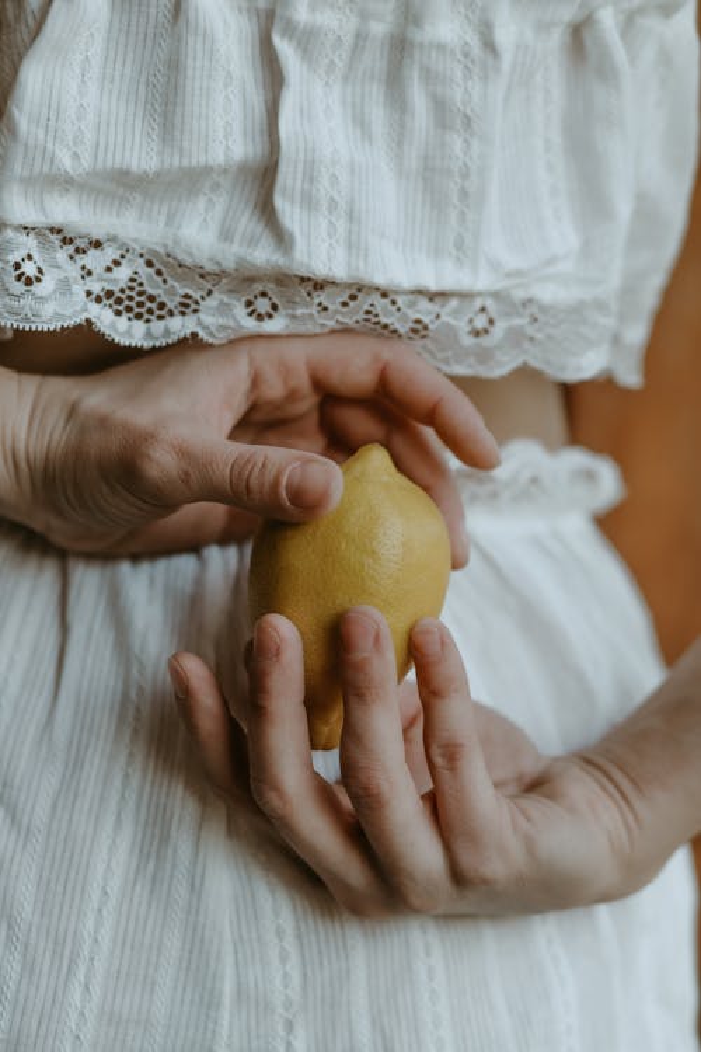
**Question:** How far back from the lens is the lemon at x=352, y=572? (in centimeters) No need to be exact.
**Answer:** 45

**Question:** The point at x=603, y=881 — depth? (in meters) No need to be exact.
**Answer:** 0.49

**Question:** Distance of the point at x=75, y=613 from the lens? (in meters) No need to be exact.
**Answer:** 0.51

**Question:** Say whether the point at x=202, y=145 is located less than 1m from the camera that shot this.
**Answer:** yes

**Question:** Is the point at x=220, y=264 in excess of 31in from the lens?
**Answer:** no

